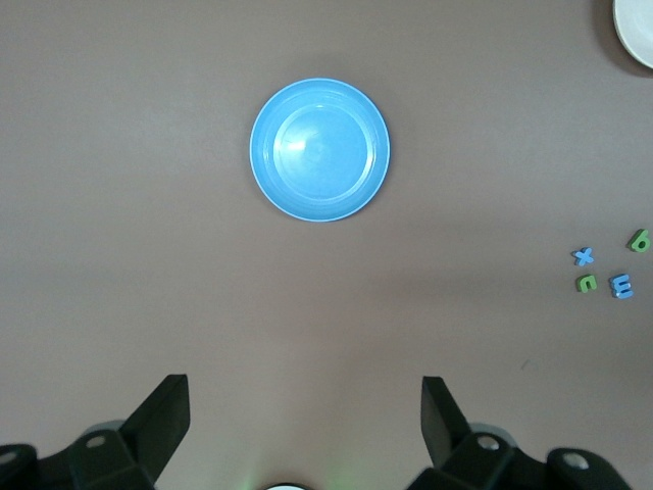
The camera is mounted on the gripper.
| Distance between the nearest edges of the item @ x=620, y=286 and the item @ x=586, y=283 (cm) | 2 centimeters |
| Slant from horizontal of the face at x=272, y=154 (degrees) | 19 degrees |
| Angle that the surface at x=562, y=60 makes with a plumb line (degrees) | 90 degrees |
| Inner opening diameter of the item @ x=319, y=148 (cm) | 18 centimeters |
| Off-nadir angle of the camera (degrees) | 11 degrees |
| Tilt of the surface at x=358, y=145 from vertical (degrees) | 84 degrees |
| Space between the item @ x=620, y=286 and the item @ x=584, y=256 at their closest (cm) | 4 centimeters |
